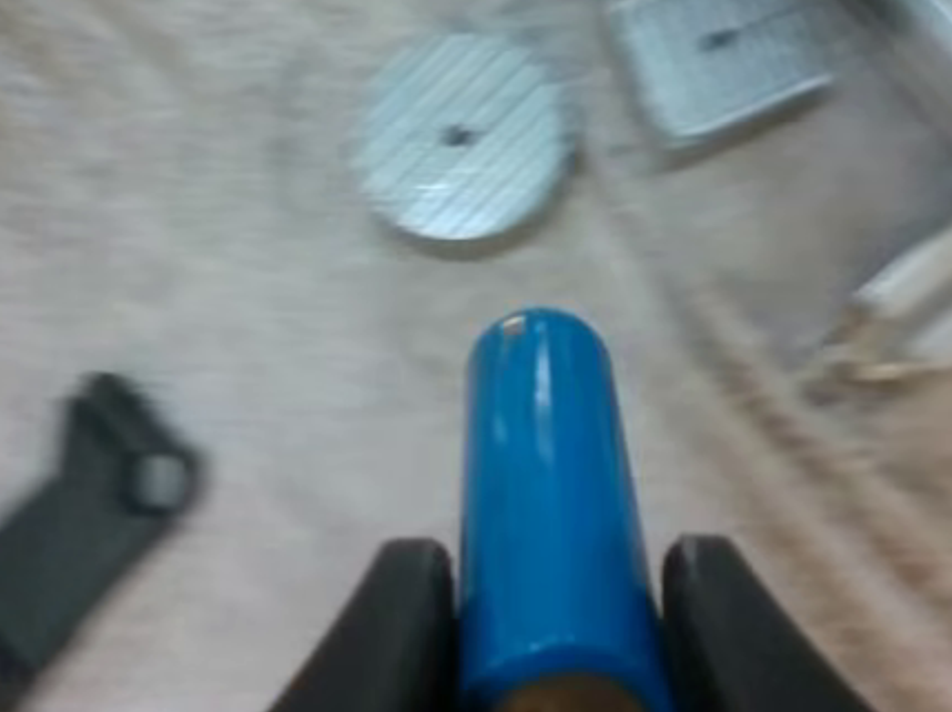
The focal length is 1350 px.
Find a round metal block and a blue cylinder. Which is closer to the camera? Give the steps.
Round metal block: pixel (464, 138), depth ≈ 31.2 cm
Blue cylinder: pixel (553, 588), depth ≈ 10.0 cm
Compare the depths: 10.0 < 31.2
Closer: blue cylinder
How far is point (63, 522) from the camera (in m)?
0.320
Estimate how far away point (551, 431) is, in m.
0.124
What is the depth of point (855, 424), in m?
0.321
